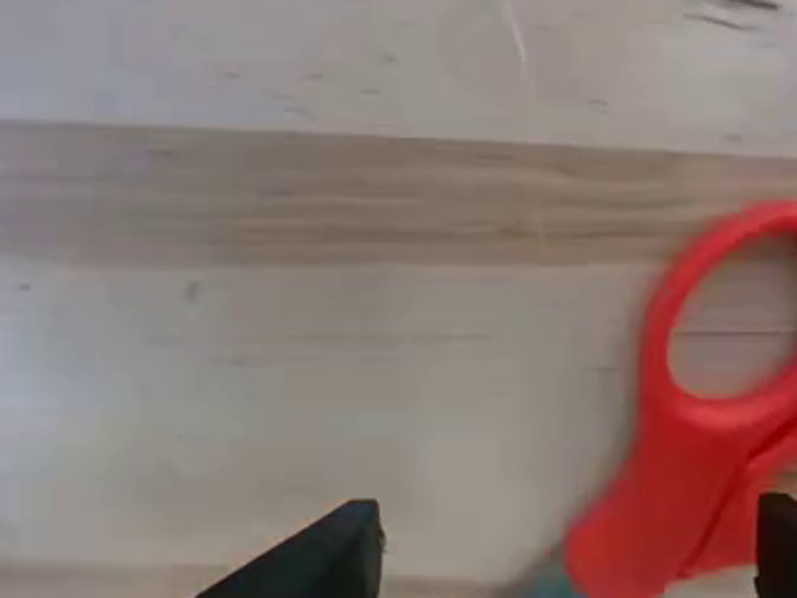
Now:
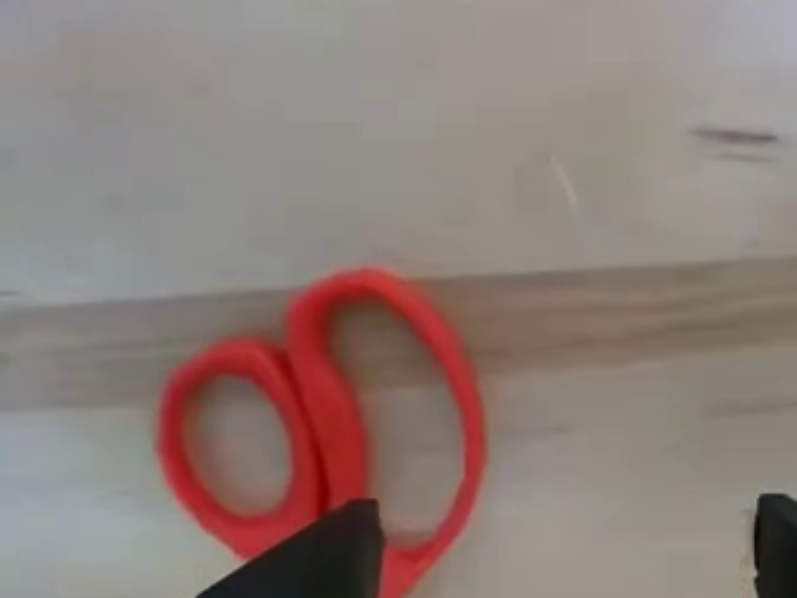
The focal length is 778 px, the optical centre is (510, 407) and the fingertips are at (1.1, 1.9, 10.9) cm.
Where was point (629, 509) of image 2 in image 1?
[546, 437]
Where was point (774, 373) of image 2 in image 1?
[729, 298]
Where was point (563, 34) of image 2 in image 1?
out of view
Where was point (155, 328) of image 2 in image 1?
[55, 160]
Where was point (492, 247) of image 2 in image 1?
[421, 103]
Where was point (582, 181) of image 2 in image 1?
[538, 31]
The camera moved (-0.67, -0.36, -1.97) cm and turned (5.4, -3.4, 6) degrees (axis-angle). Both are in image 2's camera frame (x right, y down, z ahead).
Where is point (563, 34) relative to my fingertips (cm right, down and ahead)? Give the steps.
Match in image 1: out of view, so can't triangulate
Estimated depth ~ 11.8 cm
Right of the camera = (x - centre x) * depth / focal length = (563 - 510) * 11.8 / 778 = 0.8 cm
Down from the camera = (y - centre y) * depth / focal length = (34 - 407) * 11.8 / 778 = -5.7 cm
From the fingertips = (right, down, depth) - fingertips = (0.8, -5.7, 11.8) - (1.1, 1.9, 10.9) = (-0.3, -7.6, 0.9) cm
Between the fingers? no
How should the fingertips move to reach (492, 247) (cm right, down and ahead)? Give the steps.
Match in image 1: (421, 103)
Lens distortion: small
Without the rotation = (421, 103) rotated by (-5.4, 3.4, -6) degrees = (443, 194)
Parallax in y = 194 - 247 = -53 px
Pixels from centre = 194 - 407 = -213 px
Depth = (focal length * move down - pixels from centre * move ahead) / parallax = (778 * (-0.36) - (-213) * (-1.97)) / (-53) = (-280.08 - 419.61) / (-53) = -699.69 / (-53) = 13.2 cm
Right of the camera = (x - centre x) * depth / focal length = (492 - 510) * 13.2 / 778 = -0.3 cm
Down from the camera = (y - centre y) * depth / focal length = (247 - 407) * 13.2 / 778 = -2.7 cm
From the fingertips = (right, down, depth) - fingertips = (-0.3, -2.7, 13.2) - (1.1, 1.9, 10.9) = (-1.4, -4.6, 2.3) cm
Between the fingers? no
